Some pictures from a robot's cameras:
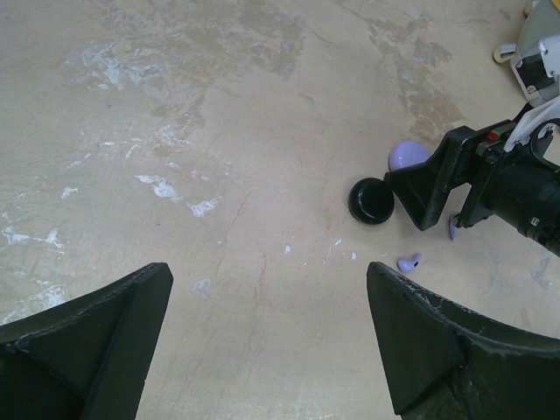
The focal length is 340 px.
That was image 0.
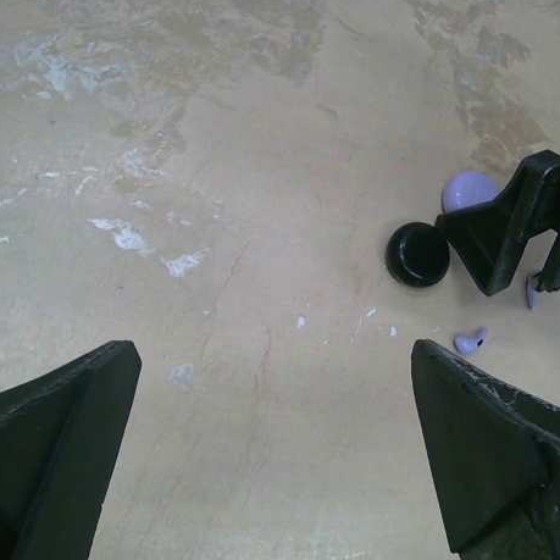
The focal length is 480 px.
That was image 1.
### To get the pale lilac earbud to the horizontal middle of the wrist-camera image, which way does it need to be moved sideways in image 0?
left

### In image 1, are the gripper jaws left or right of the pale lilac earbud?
left

